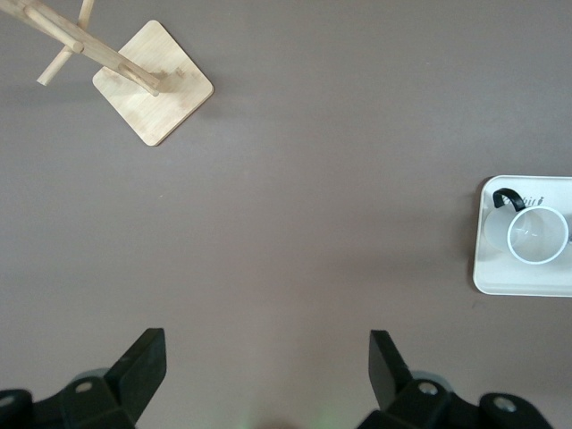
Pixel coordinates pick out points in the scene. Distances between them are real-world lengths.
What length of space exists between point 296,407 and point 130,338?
35.9cm

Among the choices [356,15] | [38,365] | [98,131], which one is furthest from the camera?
[38,365]

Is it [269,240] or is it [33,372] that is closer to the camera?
[269,240]

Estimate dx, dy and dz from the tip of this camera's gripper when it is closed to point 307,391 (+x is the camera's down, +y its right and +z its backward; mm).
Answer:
(285, 47, -524)

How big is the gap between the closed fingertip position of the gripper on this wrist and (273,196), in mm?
486

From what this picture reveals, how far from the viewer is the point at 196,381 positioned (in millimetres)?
693

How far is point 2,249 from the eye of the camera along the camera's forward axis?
0.669m

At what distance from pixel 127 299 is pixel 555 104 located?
2.840 feet

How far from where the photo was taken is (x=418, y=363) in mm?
673

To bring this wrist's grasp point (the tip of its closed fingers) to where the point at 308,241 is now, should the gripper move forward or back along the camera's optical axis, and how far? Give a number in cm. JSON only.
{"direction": "forward", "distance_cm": 48.4}

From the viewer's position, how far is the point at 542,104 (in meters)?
0.603

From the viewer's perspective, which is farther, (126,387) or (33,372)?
(33,372)

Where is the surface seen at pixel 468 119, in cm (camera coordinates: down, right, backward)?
(-17.6, 31.9, -61.1)

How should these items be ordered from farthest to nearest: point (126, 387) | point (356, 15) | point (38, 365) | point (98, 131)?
point (38, 365), point (98, 131), point (356, 15), point (126, 387)

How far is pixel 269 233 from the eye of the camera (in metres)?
0.649

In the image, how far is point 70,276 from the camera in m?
0.673

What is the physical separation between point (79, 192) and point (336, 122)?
49.7cm

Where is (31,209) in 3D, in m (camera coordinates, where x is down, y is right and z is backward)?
(-0.016, -0.493, -0.657)

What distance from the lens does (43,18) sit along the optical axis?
30.6 cm

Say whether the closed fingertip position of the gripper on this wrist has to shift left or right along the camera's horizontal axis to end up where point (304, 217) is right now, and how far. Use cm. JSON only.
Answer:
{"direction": "right", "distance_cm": 3.9}

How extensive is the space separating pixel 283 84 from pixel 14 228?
58.3cm

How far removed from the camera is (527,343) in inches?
26.01

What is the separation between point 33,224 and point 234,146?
0.420 meters

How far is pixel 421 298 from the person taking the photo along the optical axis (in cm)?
65.6

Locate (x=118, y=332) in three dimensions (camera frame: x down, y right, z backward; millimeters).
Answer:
(227, -339, -685)

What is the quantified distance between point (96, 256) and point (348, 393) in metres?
0.563

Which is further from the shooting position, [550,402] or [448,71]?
[550,402]
